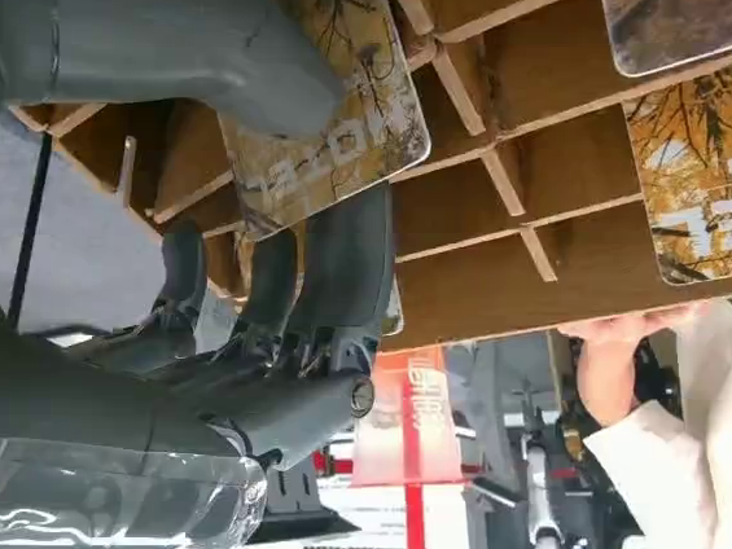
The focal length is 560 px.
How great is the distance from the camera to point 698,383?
81.2 centimetres

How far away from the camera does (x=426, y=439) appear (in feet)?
1.309

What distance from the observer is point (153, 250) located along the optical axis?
2.061 meters

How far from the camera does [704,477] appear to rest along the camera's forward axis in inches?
29.78

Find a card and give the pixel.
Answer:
(332, 118)

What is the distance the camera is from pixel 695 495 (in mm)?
753
